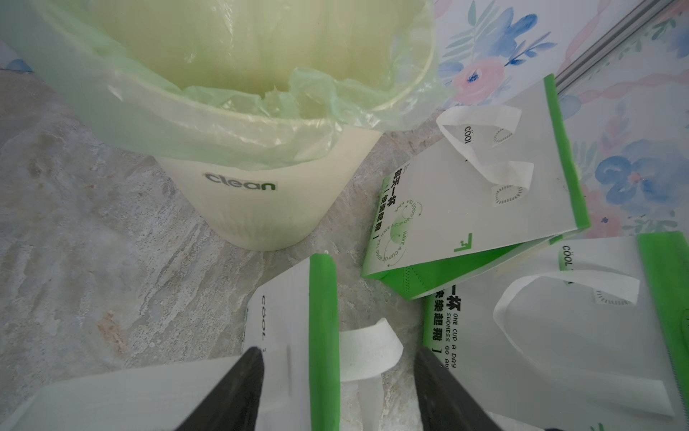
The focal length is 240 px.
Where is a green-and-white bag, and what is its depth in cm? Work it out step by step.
Position in the image: (472, 207)
Endpoints: (373, 228), (569, 148)
Size in pixels = sqrt((569 - 373)**2 + (228 - 148)**2) = 212 px
Physical size ~ 25.5 cm
Distance = focal length * physical size / size in pixels = 240 * 25.5 / 212 = 28.9 cm
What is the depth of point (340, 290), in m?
0.400
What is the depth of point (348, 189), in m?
0.474
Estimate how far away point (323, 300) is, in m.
0.118
